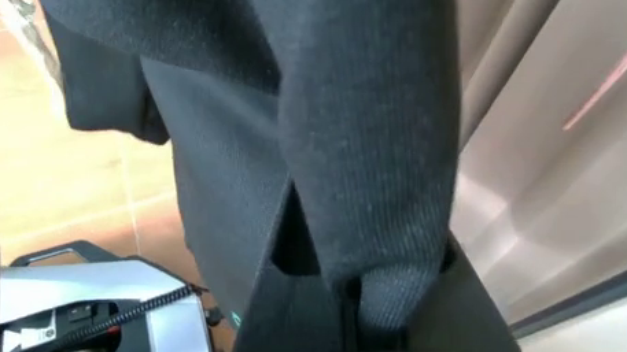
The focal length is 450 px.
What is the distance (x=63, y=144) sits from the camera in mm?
1299

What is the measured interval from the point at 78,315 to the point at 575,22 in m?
0.979

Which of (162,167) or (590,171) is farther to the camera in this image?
(162,167)

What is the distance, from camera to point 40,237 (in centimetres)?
116.4

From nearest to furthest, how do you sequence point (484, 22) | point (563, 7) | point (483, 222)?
point (563, 7)
point (484, 22)
point (483, 222)

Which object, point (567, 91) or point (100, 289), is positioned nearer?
point (567, 91)

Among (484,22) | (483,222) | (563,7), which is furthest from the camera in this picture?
(483,222)

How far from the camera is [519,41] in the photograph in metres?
0.665

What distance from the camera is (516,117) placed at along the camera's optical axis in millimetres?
780

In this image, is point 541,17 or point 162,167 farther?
point 162,167

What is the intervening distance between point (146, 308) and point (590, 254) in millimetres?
814

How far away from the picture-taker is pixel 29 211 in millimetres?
1195

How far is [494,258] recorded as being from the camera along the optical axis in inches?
41.45

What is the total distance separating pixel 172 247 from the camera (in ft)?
3.885

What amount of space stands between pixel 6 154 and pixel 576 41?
1.436m

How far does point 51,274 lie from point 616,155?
0.999m

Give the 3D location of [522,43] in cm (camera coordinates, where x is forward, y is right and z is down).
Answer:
(66.6, 31.9, -20.4)

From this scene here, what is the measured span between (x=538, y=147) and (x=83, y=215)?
1.120m

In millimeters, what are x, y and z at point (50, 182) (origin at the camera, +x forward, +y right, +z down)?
(1239, -746, 20)

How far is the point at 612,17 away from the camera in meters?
0.531

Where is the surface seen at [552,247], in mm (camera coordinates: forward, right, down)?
(868, 466, 139)

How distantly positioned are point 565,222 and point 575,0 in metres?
0.408

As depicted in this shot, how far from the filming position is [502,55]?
27.58 inches
